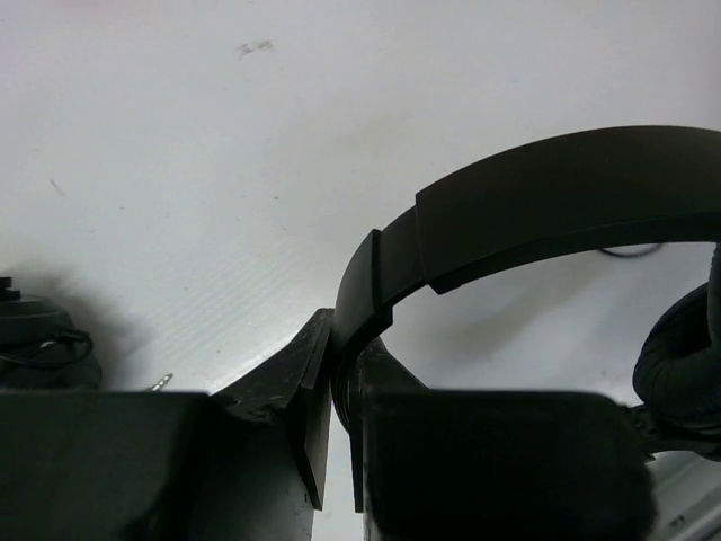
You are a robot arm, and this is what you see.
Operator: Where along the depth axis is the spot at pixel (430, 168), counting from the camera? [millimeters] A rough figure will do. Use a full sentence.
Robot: The camera depth at the spot at pixel (430, 168) is 305mm.
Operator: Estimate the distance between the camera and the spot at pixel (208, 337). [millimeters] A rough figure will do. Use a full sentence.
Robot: The estimated depth of the spot at pixel (208, 337) from the camera is 298mm.
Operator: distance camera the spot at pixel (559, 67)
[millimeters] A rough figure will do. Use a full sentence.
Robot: Relative to the camera, the spot at pixel (559, 67) sits at a depth of 310mm.
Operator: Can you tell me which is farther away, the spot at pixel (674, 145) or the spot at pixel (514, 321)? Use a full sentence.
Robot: As for the spot at pixel (674, 145) and the spot at pixel (514, 321), the farther away is the spot at pixel (514, 321).
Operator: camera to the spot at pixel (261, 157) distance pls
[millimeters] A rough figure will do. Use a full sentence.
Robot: Along the camera's viewing axis, the spot at pixel (261, 157) is 311mm out.
